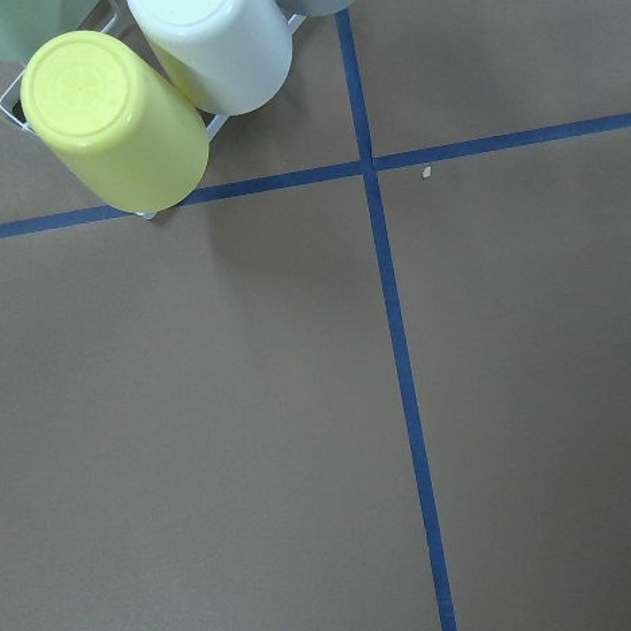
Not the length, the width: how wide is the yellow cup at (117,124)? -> 6.2 centimetres
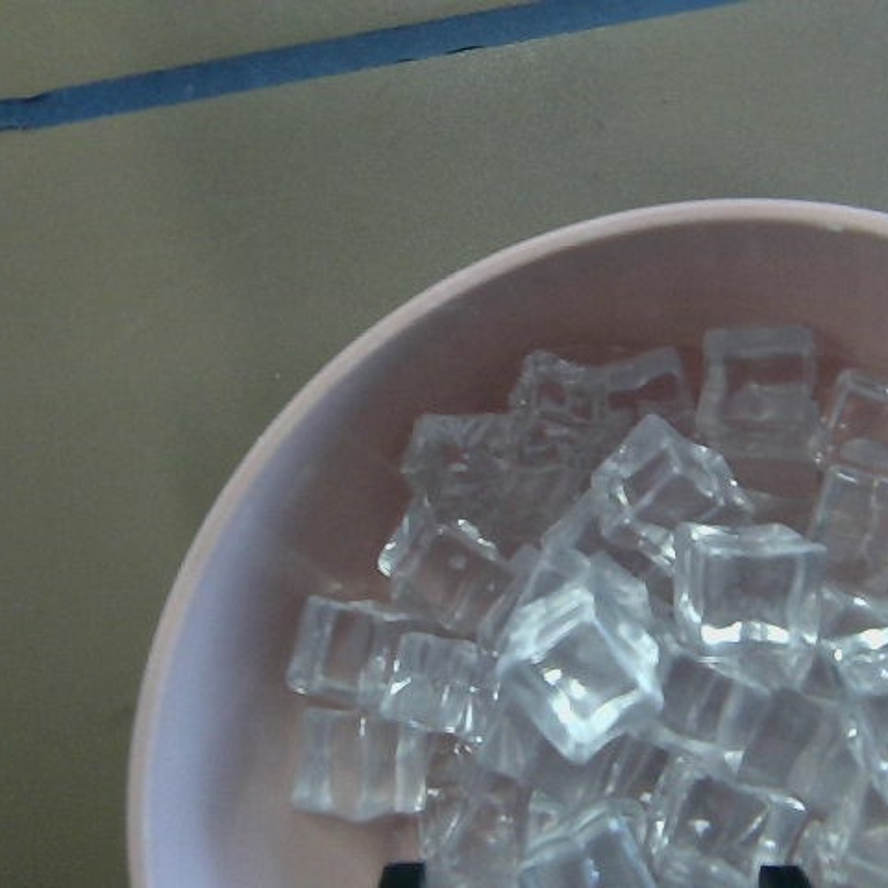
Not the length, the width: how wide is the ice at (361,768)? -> 2.7 centimetres
